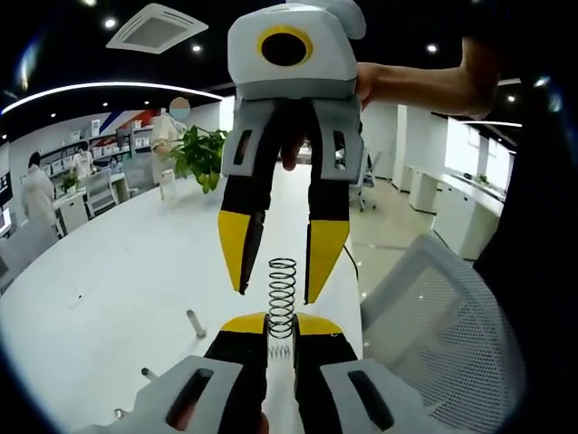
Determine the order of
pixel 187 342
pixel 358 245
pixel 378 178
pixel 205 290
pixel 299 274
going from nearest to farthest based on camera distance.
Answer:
pixel 187 342 < pixel 205 290 < pixel 299 274 < pixel 358 245 < pixel 378 178

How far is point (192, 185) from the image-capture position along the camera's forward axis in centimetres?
109.9

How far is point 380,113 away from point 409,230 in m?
3.884

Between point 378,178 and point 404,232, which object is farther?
point 378,178

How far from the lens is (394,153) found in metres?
4.726

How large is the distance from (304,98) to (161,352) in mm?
350

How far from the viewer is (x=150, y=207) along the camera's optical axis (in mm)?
730

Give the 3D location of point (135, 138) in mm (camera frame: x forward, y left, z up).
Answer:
(3863, 4420, 2371)

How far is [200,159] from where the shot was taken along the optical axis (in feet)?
2.131

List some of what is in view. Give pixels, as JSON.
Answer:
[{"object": "small steel spring", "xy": [282, 294]}]

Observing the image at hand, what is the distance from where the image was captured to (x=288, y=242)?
49.7 centimetres

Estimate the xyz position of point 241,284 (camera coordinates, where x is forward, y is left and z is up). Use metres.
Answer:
(0.105, 0.028, -0.039)

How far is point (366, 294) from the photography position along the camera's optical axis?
4.307 feet

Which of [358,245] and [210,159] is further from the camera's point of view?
[358,245]

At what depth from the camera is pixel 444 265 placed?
0.609ft

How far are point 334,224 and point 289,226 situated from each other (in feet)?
1.587

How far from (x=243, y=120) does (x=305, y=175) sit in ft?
4.094

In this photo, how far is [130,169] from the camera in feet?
5.734
